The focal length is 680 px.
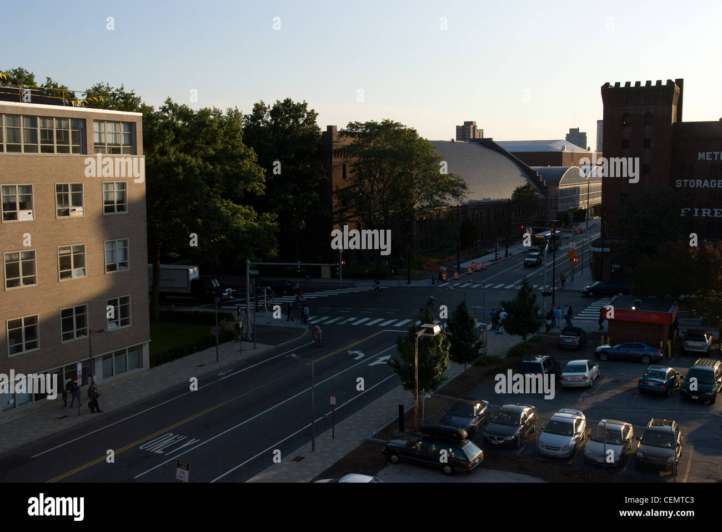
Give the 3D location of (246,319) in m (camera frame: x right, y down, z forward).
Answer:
(-7.53, 3.52, 44.91)

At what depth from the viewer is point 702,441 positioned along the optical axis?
2531 centimetres

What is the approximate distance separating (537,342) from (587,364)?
950 cm

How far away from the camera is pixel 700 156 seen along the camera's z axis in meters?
69.0

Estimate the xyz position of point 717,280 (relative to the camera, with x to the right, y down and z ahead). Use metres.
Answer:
(21.68, 0.88, 41.41)

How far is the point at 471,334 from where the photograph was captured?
113ft

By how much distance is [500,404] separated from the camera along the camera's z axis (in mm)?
30406

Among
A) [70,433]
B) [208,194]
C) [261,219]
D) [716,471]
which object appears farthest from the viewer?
[261,219]

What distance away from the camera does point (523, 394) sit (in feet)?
105

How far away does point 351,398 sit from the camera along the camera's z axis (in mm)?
31906

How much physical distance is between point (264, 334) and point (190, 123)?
1553 centimetres

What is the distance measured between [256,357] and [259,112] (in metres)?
41.6

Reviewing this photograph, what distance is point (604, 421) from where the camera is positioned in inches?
956

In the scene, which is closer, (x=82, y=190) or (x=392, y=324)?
(x=82, y=190)

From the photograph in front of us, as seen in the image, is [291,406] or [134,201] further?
[134,201]

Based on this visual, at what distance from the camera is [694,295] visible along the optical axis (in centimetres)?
4241

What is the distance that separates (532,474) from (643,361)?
18.3 meters

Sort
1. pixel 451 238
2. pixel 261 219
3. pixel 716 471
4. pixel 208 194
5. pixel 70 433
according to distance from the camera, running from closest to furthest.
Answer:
pixel 716 471
pixel 70 433
pixel 208 194
pixel 261 219
pixel 451 238

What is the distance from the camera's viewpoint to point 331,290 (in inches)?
2576

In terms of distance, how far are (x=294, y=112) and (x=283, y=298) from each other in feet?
76.5

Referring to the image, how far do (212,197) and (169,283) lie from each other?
15.3m

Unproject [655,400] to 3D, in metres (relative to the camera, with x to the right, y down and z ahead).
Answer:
(13.18, 6.05, 30.48)
